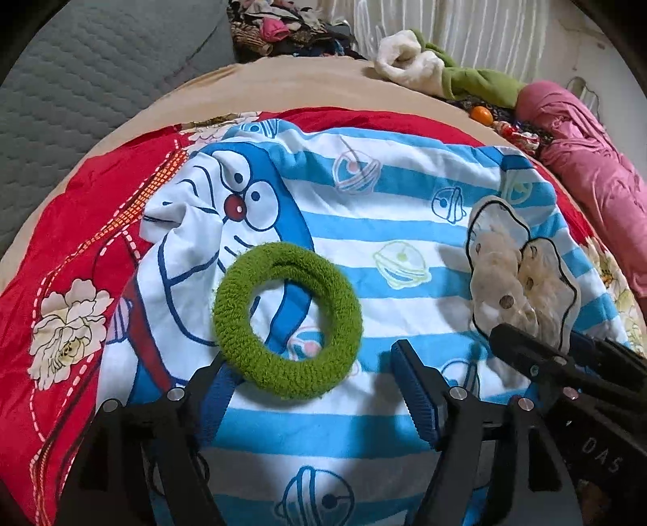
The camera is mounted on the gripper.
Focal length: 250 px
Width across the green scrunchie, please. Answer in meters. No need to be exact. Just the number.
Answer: 0.07
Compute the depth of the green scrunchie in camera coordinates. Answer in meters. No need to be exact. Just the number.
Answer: 0.10
